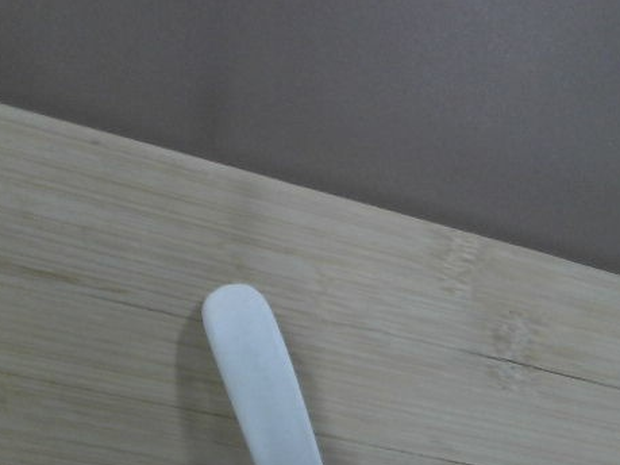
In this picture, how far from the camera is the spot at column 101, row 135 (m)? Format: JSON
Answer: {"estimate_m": 0.157}
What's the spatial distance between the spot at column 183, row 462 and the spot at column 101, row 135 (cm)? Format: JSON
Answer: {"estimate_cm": 8.4}
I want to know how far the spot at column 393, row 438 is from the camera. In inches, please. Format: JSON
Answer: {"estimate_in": 6.7}
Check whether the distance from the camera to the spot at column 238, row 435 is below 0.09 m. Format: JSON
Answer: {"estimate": false}
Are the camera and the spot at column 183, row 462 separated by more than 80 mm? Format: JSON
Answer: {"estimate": true}
